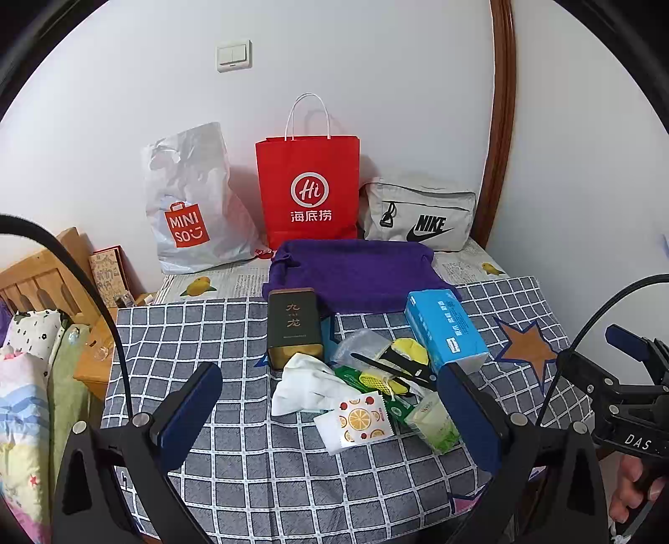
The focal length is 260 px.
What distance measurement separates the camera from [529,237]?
607mm

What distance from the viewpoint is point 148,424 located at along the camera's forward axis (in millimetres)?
60

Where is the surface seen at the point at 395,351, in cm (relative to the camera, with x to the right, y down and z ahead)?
(9.9, 9.2, 37.4)

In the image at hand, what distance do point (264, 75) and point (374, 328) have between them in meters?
0.65

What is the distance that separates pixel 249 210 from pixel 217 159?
10.24 inches

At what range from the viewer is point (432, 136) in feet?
2.04

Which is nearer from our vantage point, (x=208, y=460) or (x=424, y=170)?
(x=208, y=460)

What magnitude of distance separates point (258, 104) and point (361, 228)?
1.431 feet

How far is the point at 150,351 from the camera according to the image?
0.37 meters

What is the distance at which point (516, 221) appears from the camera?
2.148 ft

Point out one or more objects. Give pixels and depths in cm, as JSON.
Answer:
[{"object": "purple towel", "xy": [356, 272], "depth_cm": 55.7}, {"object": "blue tissue pack", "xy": [443, 329], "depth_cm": 36.2}, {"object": "white cloth", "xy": [310, 385], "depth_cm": 30.7}, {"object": "grey Nike pouch", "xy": [418, 216], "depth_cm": 59.6}, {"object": "red paper bag", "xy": [310, 188], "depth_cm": 54.3}, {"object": "checked tablecloth", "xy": [209, 335], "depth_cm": 41.1}]

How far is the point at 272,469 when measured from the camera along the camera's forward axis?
9.80 inches

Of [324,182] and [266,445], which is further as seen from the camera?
[324,182]

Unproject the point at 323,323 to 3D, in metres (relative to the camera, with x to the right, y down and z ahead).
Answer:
(-0.011, 0.057, 0.447)

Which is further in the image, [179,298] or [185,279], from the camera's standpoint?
[185,279]

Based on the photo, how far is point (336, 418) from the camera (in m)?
0.28

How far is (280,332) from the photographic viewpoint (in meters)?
0.35

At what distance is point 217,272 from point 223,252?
2.19 inches
